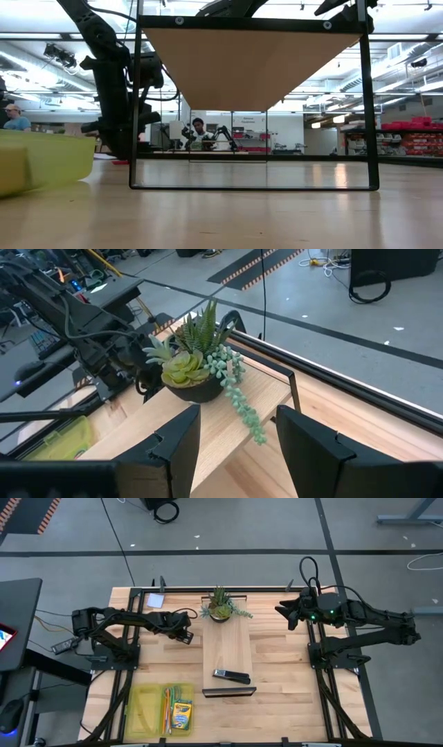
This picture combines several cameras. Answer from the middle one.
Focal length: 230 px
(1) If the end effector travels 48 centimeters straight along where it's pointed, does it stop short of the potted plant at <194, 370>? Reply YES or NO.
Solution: NO.
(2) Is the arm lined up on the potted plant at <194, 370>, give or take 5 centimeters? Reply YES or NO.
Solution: NO.
